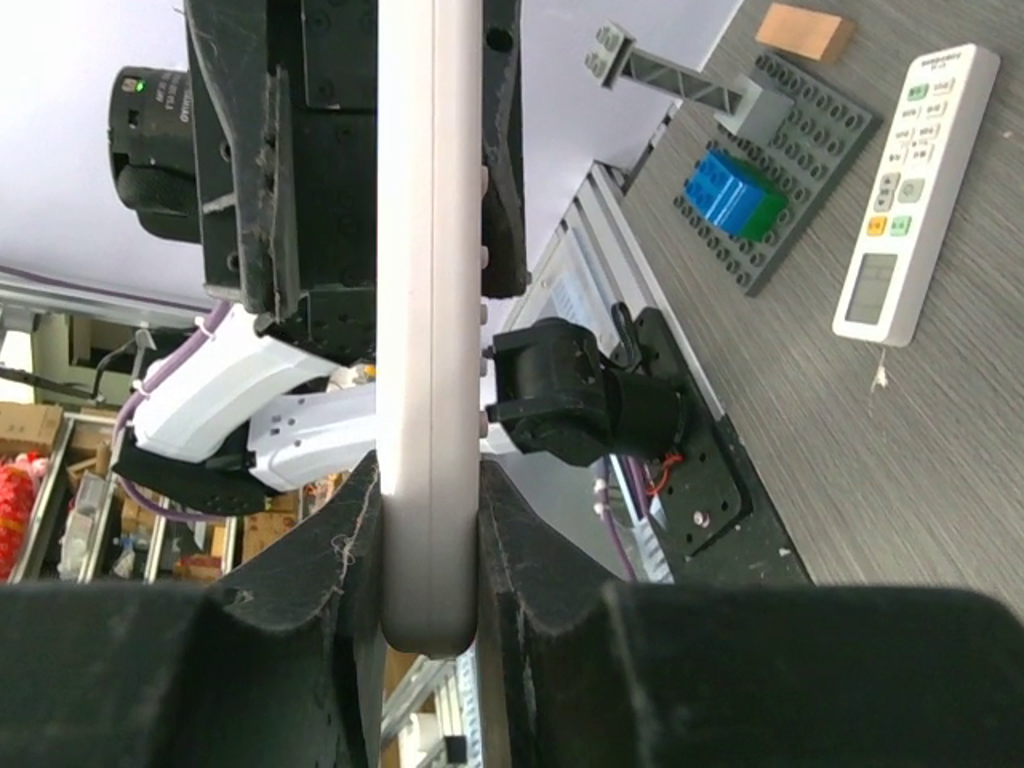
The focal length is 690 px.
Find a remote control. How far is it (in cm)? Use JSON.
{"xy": [949, 79], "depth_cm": 33.8}
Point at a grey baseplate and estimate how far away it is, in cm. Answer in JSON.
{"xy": [808, 156], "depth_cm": 42.6}
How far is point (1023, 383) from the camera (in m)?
0.304
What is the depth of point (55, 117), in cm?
61.3
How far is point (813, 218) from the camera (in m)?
0.430
